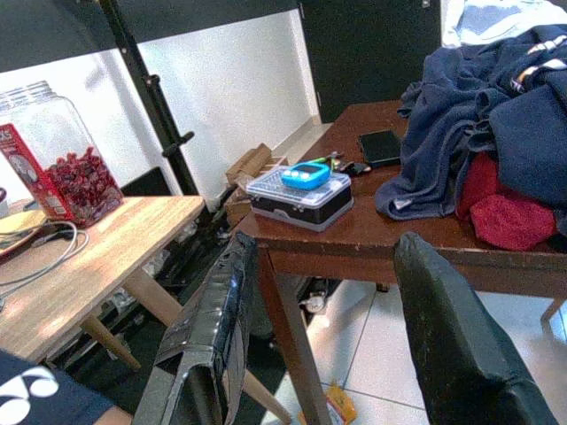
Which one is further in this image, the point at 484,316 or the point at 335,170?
the point at 335,170

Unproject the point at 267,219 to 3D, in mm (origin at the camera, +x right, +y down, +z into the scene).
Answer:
(-27, 12, 534)

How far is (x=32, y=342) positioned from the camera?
39.9 cm

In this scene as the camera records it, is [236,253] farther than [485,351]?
Yes

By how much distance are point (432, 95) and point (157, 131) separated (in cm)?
126.1

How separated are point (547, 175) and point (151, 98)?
136.9cm

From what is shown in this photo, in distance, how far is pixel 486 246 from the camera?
14.35 inches

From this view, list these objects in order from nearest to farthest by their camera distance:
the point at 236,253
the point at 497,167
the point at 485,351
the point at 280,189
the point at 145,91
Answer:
the point at 485,351
the point at 236,253
the point at 497,167
the point at 280,189
the point at 145,91

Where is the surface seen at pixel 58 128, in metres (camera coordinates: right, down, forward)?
(-0.364, -0.131, 0.574)

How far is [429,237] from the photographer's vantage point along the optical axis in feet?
1.317

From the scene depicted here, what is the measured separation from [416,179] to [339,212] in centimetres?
10.7

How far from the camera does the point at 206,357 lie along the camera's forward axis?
0.213 ft

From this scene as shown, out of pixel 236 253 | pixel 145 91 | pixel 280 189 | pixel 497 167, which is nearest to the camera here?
pixel 236 253

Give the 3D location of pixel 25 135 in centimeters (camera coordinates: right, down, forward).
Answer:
(-39.1, -11.4, 53.9)

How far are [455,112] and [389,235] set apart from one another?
157 millimetres

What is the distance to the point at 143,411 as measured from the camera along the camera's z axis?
0.203 feet

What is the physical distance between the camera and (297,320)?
60.9cm

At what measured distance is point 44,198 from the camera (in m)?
0.599

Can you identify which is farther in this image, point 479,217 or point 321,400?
point 321,400

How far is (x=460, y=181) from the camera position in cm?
39.8

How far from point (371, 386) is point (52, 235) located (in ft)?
2.781

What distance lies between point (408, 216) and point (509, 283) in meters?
0.127

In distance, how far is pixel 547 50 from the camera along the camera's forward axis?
35.0 cm
